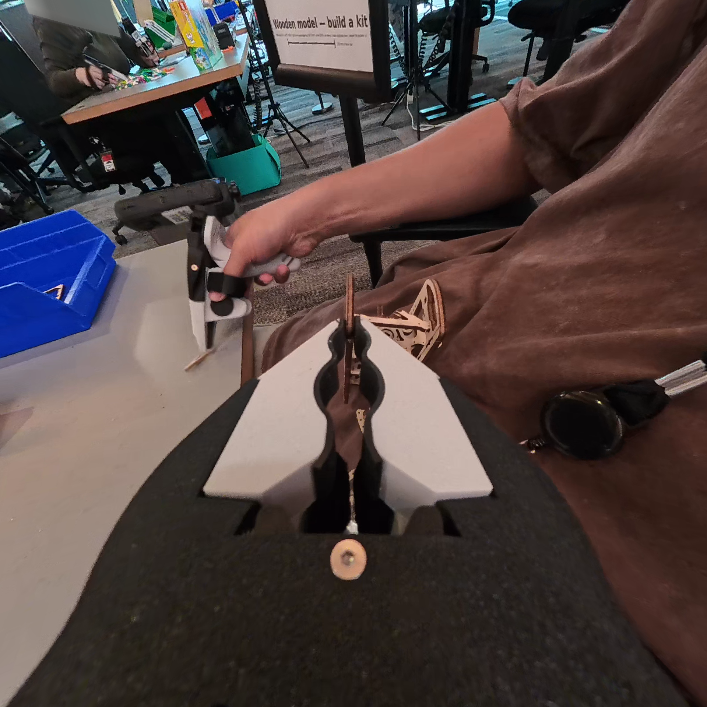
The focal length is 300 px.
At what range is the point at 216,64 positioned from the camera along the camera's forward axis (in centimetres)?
130.1

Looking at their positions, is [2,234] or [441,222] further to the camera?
[2,234]

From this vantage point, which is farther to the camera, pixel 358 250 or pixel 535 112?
pixel 358 250

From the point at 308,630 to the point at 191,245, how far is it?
1.176 feet

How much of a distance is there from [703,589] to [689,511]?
1.29 inches

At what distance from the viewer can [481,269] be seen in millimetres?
268

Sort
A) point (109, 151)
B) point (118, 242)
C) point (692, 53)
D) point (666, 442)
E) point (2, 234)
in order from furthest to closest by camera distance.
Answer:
point (118, 242), point (109, 151), point (2, 234), point (692, 53), point (666, 442)

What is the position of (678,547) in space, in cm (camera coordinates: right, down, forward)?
(15.2, 9.1, 13.9)

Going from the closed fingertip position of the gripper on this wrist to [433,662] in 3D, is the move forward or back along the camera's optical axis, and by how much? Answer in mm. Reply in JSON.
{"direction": "back", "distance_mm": 113}

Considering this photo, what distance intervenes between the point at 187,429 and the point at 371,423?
0.31m

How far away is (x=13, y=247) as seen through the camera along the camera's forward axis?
1.697 feet

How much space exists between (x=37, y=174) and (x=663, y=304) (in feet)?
14.86

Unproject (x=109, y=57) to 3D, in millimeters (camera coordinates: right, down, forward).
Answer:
(-1235, -1500, 1503)

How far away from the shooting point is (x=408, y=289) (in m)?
0.30

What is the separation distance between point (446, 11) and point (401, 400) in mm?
3602

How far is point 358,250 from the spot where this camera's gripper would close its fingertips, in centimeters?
148.5

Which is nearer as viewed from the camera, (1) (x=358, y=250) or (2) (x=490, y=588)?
(2) (x=490, y=588)

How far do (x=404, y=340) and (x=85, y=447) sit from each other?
38.1 cm

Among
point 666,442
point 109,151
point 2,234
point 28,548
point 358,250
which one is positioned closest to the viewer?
point 666,442

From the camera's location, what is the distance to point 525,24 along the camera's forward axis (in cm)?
168.9

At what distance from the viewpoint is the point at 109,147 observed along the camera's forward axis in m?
1.65

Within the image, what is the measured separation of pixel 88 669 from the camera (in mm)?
39

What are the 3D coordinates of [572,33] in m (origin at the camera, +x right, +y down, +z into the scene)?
(1.007, -1.475, 1.366)

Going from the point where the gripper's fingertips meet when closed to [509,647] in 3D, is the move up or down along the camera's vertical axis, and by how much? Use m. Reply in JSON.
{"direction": "down", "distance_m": 0.055}

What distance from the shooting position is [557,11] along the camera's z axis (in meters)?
1.47

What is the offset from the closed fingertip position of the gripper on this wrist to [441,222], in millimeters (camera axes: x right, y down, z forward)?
(110, -148, 217)

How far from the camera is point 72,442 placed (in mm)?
338
